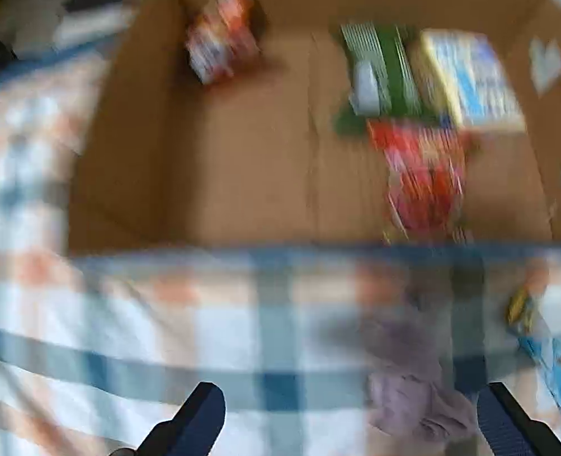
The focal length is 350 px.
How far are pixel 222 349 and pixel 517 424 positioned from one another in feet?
0.684

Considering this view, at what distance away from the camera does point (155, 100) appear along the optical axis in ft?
0.784

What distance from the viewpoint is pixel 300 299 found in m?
0.245

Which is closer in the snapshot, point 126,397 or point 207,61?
point 126,397

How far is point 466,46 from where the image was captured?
0.253 m

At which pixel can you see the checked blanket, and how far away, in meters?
(66, 355), 0.243 meters

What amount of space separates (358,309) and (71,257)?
7.54 inches

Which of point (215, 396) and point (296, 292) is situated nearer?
point (215, 396)

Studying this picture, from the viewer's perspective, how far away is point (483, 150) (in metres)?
0.266

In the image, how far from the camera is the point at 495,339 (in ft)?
0.740

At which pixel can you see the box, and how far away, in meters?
[133,143], 0.213 meters

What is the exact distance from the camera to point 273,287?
0.817 feet

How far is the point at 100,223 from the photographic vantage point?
17.6 centimetres

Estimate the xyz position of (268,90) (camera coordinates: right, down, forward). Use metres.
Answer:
(-0.015, -0.127, 0.301)

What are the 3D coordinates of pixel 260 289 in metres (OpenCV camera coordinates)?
(-0.015, 0.044, 0.249)

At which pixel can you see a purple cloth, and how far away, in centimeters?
[414,400], 21.9 centimeters

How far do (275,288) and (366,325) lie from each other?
0.072 m

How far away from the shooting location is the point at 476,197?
25.3 centimetres

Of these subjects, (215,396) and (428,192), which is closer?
(215,396)

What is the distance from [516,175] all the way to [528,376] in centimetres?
18.1
